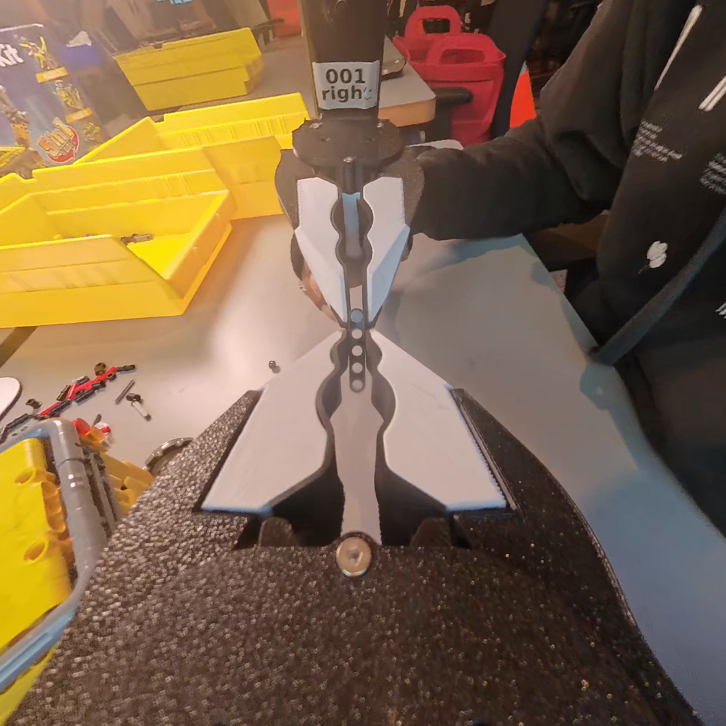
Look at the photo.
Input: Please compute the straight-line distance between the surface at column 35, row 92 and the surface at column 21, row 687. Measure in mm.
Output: 689
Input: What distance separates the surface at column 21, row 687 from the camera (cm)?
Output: 8.3
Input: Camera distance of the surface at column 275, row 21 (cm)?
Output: 231.0
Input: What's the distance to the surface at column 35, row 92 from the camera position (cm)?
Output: 42.9
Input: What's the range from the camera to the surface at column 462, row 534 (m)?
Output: 0.060
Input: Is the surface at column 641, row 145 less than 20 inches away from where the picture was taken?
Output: yes
